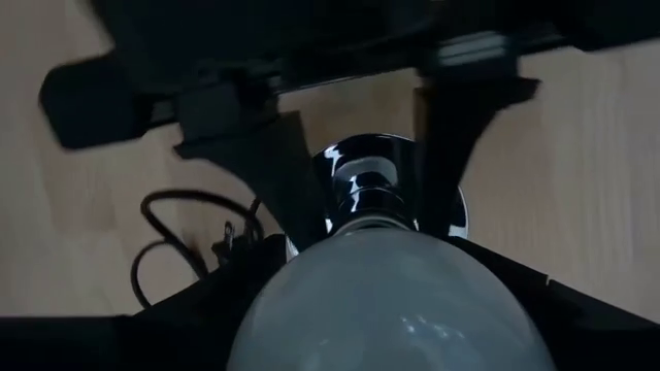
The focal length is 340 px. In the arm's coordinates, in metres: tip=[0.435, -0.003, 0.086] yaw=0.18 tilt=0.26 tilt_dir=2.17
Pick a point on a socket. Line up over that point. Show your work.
Socket: at (371, 186)
Going straight down, the gripper lands at: (363, 243)
Offset right in the image ≈ 0.003 m
Offset up in the image ≈ 0.012 m
Image right, in the arm's axes = (cos(yaw), sin(yaw)) = (cos(0.18), sin(0.18)) = (0.984, 0.179)
Image up, in the arm's axes = (-sin(yaw), cos(yaw)) = (-0.179, 0.984)
Move = offset right * image right + offset up * image up = 0.003 * (0.984, 0.179) + 0.012 * (-0.179, 0.984) = (0.001, 0.012) m
Target = tip + move = (0.435, -0.003) + (0.001, 0.012) = (0.436, 0.009) m
Length of the move = sqrt(0.001^2 + 0.012^2) = 0.012 m
Lined up to begin with (within 0.02 m)? 0.012 < 0.02, so yes
